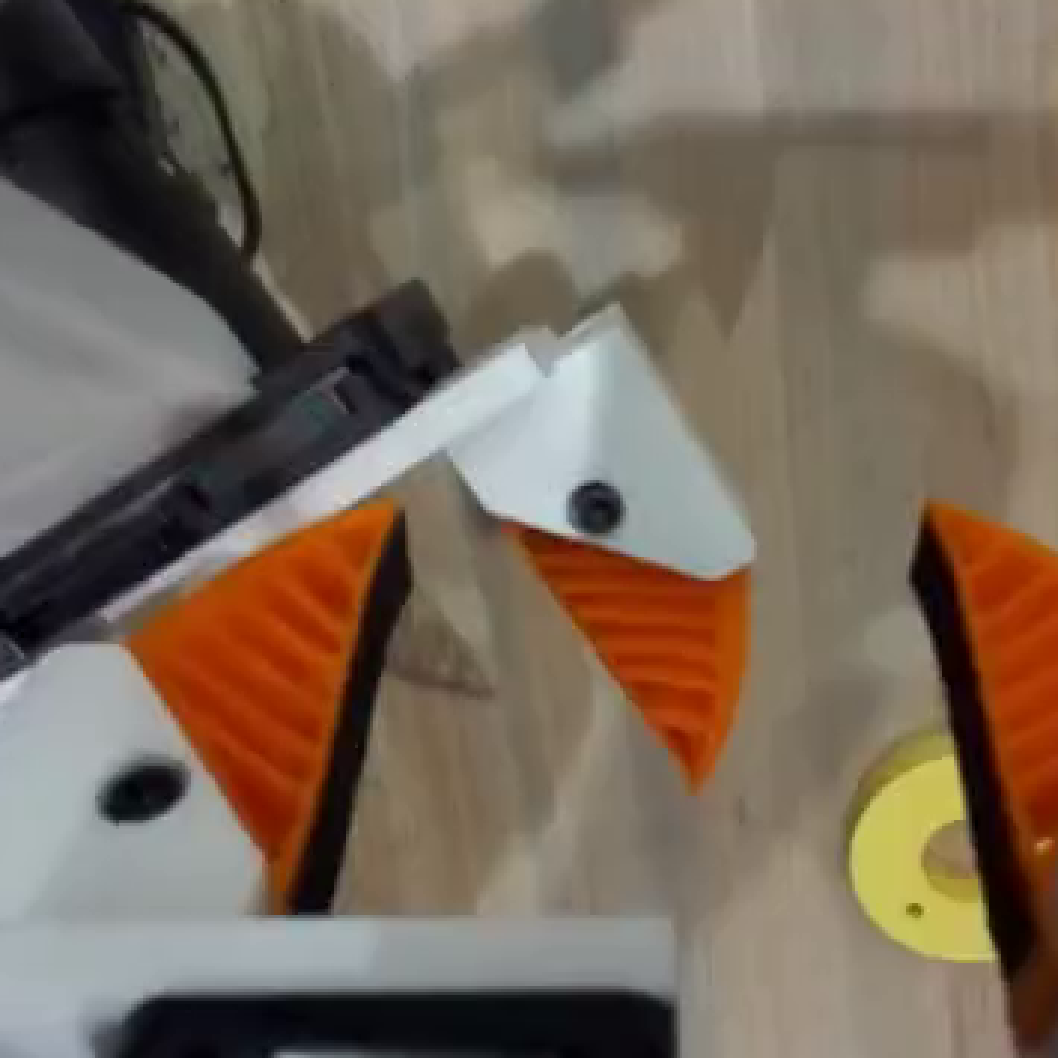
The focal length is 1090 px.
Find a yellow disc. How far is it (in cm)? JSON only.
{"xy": [922, 898], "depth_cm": 40.8}
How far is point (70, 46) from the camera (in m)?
0.196
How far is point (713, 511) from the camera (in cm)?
20.7
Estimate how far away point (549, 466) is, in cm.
20.4
